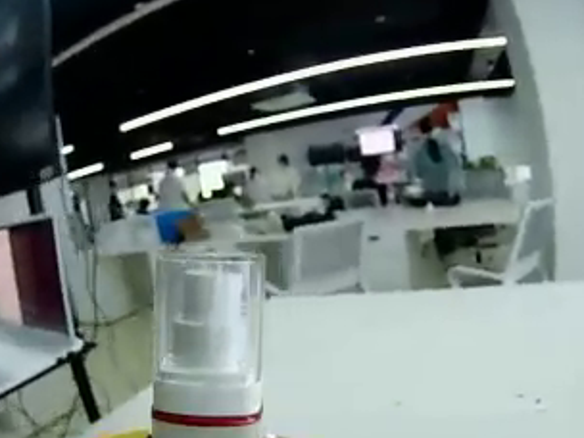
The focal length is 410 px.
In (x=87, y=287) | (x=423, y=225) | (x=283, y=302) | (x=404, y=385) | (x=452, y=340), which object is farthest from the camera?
(x=87, y=287)

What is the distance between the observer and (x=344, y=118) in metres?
5.496

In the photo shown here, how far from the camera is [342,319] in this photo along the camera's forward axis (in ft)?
3.277

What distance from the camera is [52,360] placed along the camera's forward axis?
1.915 ft

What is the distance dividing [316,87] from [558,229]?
3796mm

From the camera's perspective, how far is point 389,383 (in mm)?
650

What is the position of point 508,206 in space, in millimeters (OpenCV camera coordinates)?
(1611, -119, 2707)

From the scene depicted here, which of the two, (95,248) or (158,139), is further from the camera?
(158,139)

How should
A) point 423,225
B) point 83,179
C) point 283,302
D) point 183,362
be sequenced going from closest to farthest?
1. point 183,362
2. point 283,302
3. point 423,225
4. point 83,179

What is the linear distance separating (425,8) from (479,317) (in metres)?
3.877

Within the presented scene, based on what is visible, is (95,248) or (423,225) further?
(95,248)

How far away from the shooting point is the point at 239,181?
547.0cm

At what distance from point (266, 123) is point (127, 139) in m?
1.923

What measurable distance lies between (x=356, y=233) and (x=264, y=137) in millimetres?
3674

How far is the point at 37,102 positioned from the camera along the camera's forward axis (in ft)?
1.620

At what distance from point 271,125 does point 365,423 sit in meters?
5.202

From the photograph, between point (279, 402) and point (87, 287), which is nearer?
point (279, 402)

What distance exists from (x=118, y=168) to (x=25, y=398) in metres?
3.974

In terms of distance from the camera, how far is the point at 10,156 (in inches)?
21.02

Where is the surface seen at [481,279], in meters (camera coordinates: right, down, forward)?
(0.898, 0.260, 1.748)

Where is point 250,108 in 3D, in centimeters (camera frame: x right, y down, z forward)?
(-52.9, -152.4, 544.3)

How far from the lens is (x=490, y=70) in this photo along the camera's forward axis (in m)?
5.176

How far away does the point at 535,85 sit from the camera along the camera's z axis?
7.716 ft
